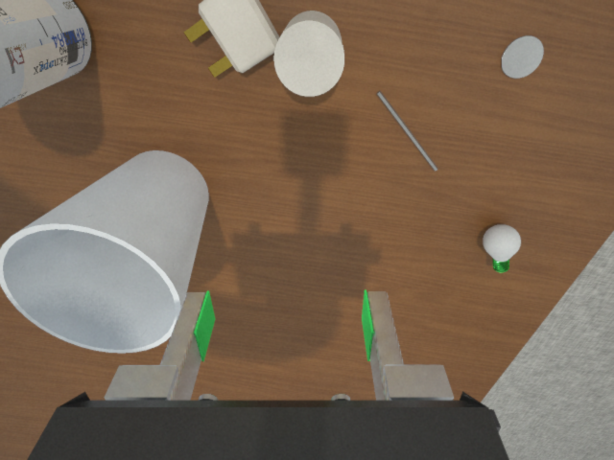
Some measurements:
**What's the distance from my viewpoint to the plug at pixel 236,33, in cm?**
21.0 centimetres

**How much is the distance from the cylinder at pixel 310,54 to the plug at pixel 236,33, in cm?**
5.0 centimetres

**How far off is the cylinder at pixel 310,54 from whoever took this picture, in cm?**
18.9 centimetres

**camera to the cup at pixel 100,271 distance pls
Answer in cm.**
25.1 centimetres

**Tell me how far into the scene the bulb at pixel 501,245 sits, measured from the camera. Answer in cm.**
27.8 centimetres

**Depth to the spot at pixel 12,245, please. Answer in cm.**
18.2 centimetres

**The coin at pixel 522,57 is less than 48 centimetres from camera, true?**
yep

